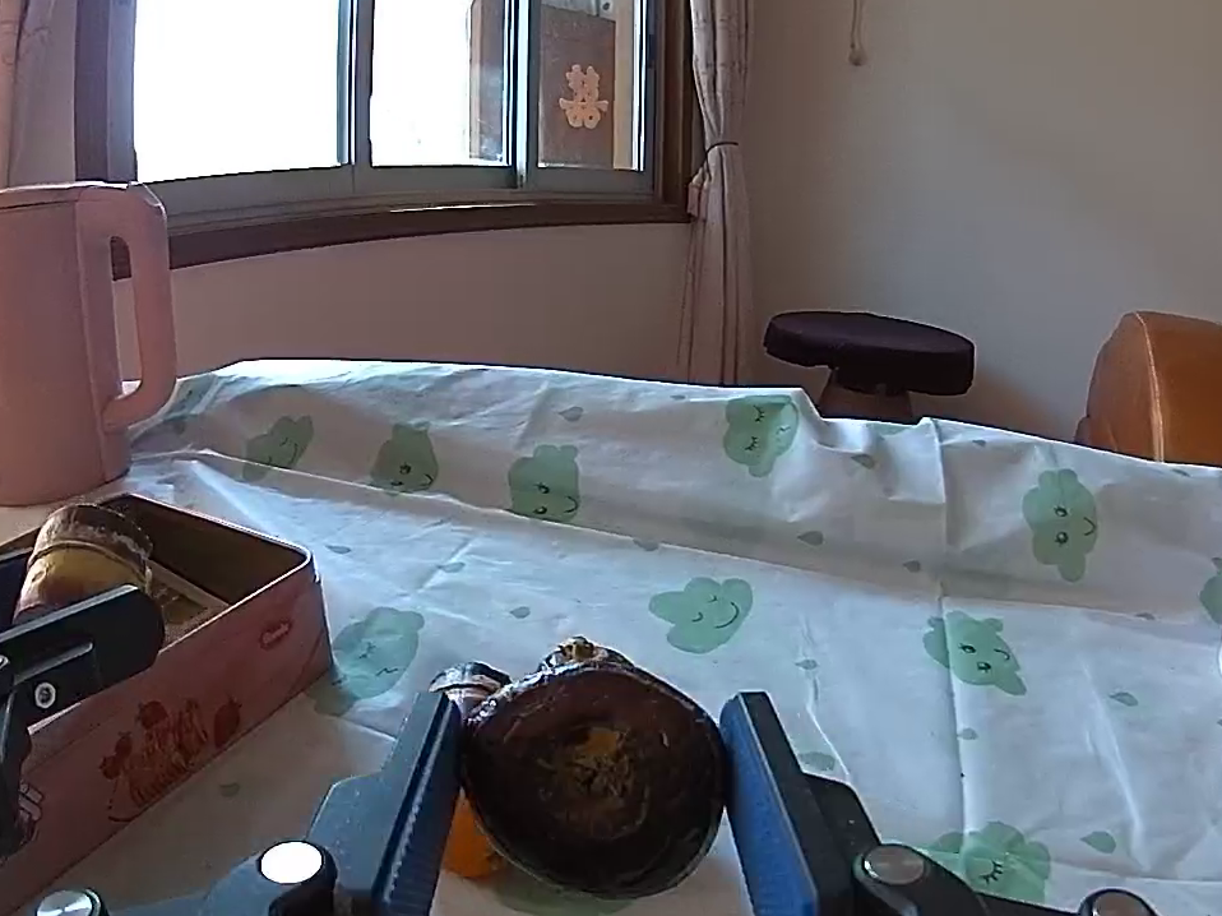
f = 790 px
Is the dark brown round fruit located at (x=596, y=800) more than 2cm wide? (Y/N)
Y
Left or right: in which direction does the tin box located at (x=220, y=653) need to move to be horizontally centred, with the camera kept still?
right
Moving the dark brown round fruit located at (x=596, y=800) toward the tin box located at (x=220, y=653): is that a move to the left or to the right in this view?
left
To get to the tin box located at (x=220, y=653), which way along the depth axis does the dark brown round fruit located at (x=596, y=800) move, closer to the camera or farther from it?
farther
